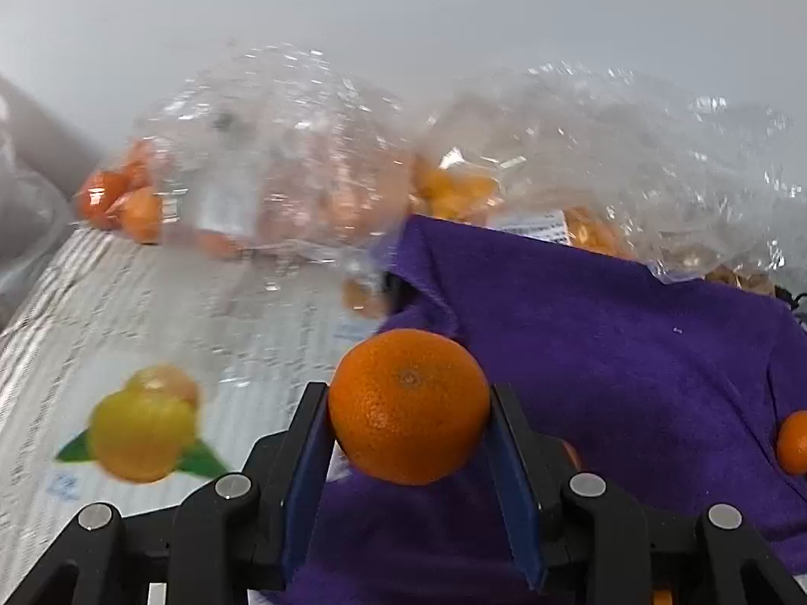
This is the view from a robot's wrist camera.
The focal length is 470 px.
Tapping the smaller orange seen at x=798, y=448 on its right side as the camera sees it: will that move the smaller orange seen at x=798, y=448 away from the bigger orange seen at x=409, y=396? Answer in JSON. -> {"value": "no"}
If the picture were reflected across its vertical centre line, is the smaller orange seen at x=798, y=448 then to the right or left of the bigger orange seen at x=409, y=396? Answer in JSON. -> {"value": "left"}
Which side of the purple terry towel seen at x=669, y=386 do I nudge, right or left, so it ends up closer to the middle of the image? Answer in JSON. -> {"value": "right"}
Sorting objects by depth in ascending order, with depth measured from the camera, which comes last, the smaller orange seen at x=798, y=448 or the bigger orange seen at x=409, y=396? Answer in JSON. -> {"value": "the smaller orange"}
